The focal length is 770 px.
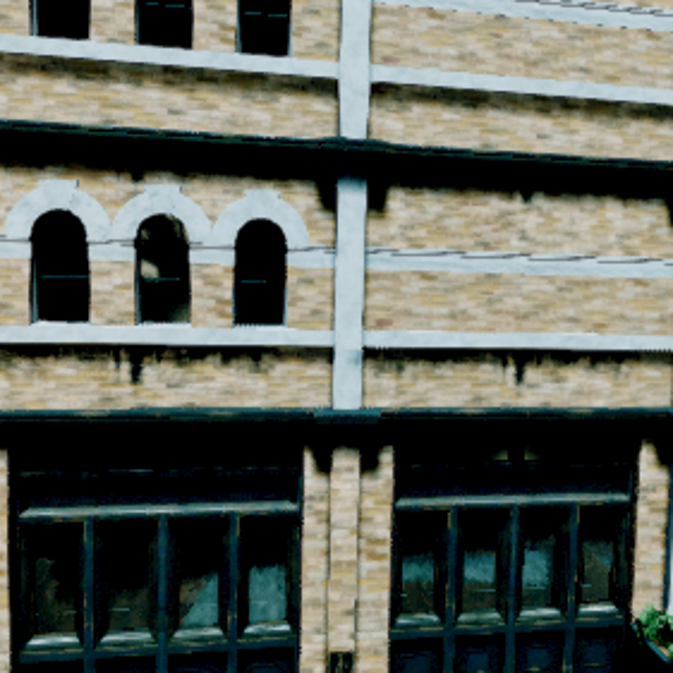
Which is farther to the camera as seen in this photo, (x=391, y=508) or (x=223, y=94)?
(x=391, y=508)

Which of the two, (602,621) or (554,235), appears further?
(602,621)

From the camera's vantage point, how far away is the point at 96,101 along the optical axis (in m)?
8.02

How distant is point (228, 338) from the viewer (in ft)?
27.0

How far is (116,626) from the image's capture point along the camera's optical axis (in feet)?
28.9

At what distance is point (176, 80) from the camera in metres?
8.03

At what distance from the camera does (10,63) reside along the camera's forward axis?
7947 millimetres

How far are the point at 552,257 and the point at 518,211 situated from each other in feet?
2.09

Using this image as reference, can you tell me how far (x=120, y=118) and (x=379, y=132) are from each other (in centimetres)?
260

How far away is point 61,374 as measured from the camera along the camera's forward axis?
27.1 feet

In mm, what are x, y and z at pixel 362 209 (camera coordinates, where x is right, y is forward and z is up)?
(322, 8077, 1341)

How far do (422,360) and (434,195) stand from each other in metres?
1.82

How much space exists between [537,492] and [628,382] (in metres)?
1.68

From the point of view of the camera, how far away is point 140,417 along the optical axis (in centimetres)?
812

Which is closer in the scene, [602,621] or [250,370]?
[250,370]

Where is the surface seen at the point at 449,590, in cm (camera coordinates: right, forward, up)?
(134, 881, -293)

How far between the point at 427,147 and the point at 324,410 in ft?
9.81

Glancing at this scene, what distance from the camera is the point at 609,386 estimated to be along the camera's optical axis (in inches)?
337

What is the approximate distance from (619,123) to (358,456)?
15.5ft

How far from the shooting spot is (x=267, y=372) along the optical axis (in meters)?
8.35

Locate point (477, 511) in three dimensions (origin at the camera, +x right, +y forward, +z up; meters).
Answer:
(1.68, 8.79, -2.03)
